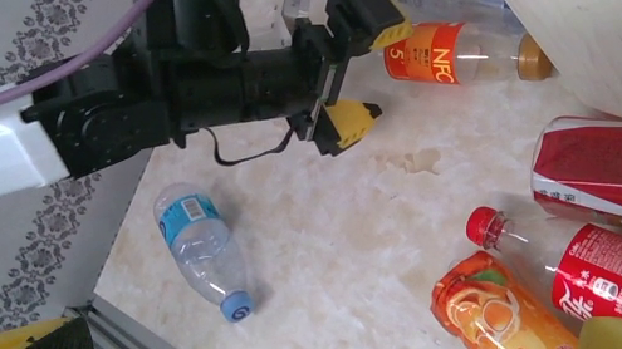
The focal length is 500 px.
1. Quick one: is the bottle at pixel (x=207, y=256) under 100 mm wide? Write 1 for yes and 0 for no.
1
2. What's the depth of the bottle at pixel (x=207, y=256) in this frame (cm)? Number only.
55.5
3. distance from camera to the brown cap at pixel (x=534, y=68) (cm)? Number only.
41.2
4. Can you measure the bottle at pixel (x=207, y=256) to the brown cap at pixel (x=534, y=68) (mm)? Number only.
388
